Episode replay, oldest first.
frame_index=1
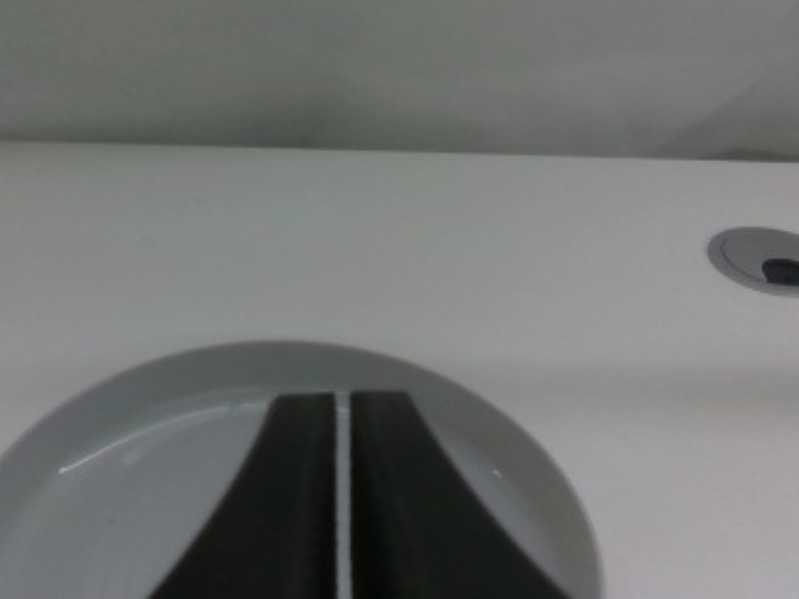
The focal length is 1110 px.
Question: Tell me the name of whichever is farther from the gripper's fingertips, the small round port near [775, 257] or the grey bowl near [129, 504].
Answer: The small round port

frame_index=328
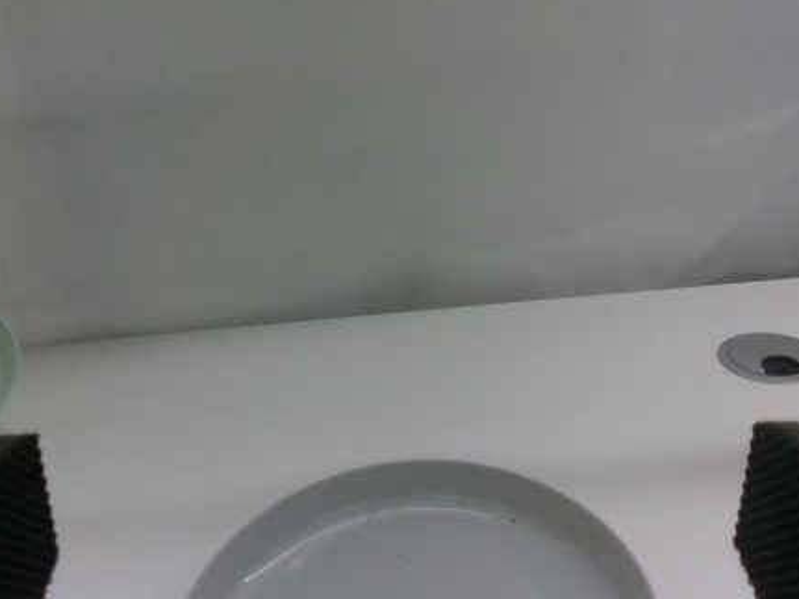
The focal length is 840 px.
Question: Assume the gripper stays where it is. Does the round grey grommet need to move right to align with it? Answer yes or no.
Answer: No

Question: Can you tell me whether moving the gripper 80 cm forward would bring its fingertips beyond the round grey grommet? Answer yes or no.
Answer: Yes

